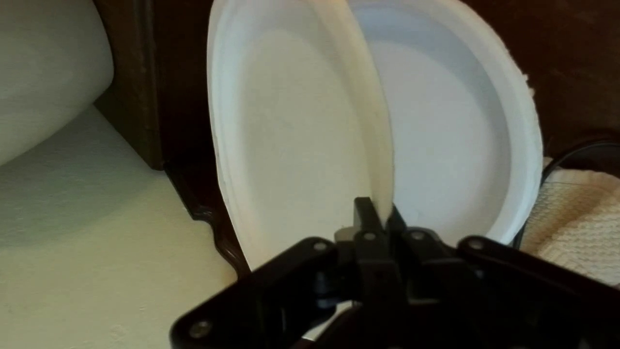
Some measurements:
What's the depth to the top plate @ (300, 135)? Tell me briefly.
The top plate @ (300, 135) has a depth from the camera of 24.6 centimetres.
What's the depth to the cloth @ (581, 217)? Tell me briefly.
The cloth @ (581, 217) has a depth from the camera of 23.0 centimetres.
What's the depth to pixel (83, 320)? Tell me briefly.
Pixel (83, 320) has a depth from the camera of 34.7 centimetres.
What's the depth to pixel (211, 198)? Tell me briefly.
Pixel (211, 198) has a depth from the camera of 44.5 centimetres.
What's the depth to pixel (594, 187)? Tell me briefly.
Pixel (594, 187) has a depth from the camera of 22.7 centimetres.
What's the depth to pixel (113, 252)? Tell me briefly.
Pixel (113, 252) has a depth from the camera of 39.3 centimetres.
